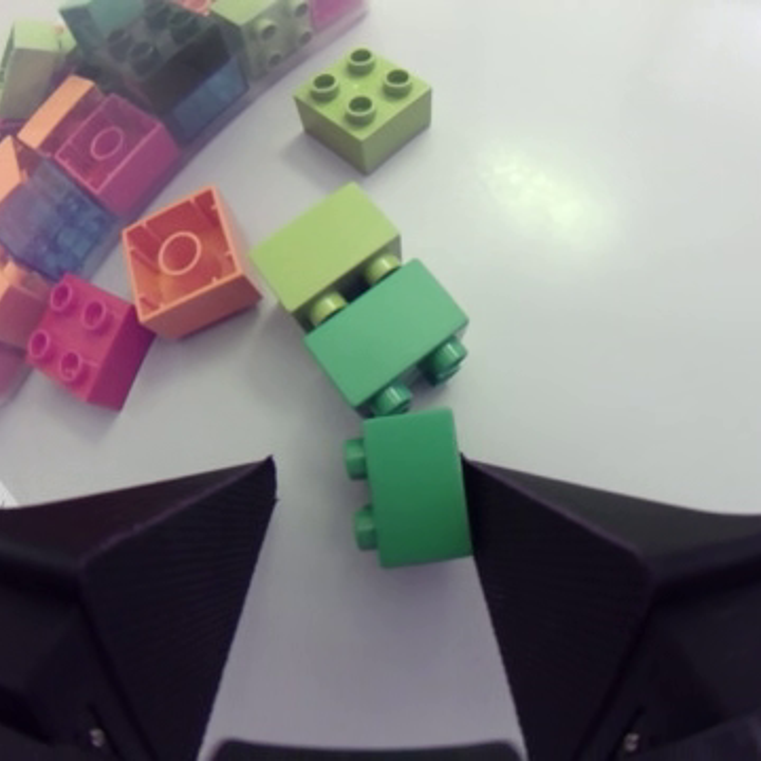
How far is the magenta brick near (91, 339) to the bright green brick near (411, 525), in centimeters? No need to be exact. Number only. 10
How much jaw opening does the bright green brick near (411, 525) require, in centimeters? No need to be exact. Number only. 2
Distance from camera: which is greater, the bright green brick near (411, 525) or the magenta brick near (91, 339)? magenta brick
